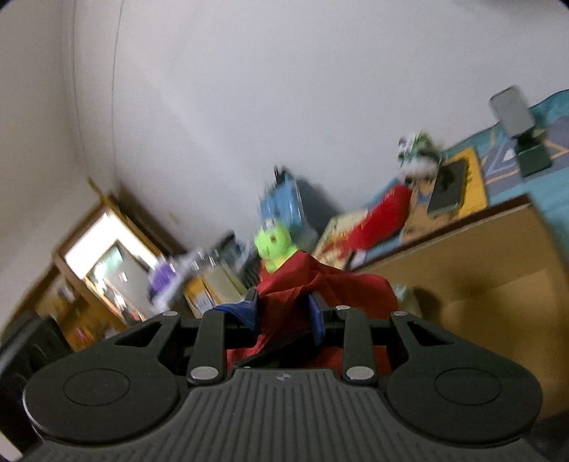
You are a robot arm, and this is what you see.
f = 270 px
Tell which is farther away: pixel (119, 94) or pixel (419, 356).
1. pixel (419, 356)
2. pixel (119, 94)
2
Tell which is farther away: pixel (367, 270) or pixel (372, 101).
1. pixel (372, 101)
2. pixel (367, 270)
1
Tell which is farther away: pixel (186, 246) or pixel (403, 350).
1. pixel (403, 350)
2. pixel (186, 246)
2
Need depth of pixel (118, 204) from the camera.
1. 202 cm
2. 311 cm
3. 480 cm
1
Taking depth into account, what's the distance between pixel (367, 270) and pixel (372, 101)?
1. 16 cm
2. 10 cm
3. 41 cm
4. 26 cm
3
